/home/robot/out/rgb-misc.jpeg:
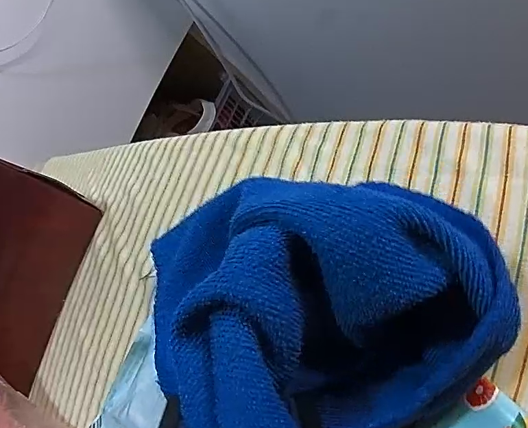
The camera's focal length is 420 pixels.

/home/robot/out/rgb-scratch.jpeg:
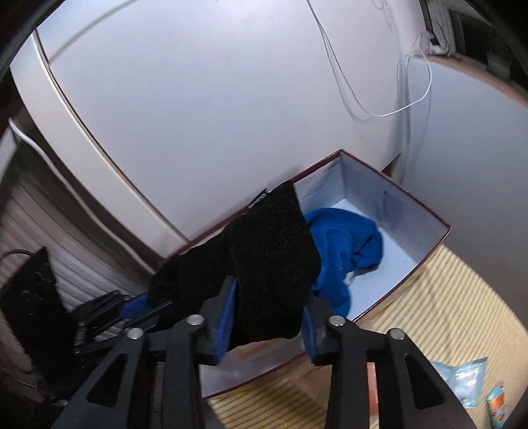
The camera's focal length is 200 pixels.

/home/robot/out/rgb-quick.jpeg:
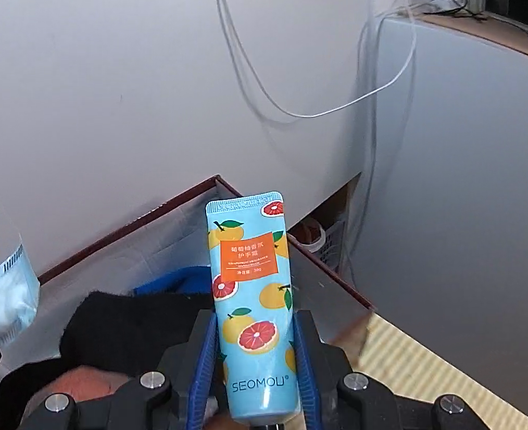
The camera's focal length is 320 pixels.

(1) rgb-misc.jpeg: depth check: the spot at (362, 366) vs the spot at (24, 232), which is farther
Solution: spot at (24, 232)
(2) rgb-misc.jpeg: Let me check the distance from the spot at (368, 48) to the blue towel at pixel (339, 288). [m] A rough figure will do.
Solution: 0.56
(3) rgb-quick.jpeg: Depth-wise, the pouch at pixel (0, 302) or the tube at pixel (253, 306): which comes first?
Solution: tube
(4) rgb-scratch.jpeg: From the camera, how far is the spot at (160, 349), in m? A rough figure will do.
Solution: 0.06
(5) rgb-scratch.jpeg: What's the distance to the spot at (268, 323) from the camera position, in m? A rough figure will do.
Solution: 0.10
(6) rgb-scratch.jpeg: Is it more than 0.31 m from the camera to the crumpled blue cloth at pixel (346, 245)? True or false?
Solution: False
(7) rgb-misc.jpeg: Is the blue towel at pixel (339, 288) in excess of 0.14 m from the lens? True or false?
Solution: False
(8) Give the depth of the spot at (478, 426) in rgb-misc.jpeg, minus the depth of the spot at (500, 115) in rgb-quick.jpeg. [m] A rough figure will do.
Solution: -0.26
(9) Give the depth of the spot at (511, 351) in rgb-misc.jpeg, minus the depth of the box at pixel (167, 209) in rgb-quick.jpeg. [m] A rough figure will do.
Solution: -0.16
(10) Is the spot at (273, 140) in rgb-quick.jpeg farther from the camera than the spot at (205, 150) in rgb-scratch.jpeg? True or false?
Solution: True
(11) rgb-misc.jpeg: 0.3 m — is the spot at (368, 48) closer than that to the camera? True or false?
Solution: False
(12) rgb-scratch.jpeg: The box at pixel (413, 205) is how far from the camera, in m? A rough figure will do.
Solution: 0.19
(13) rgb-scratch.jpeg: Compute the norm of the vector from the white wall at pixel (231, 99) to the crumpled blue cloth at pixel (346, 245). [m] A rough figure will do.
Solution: 0.22
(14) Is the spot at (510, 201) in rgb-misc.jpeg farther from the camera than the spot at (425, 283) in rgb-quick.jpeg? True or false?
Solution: False
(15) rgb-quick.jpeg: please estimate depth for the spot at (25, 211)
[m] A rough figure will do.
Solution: 0.22
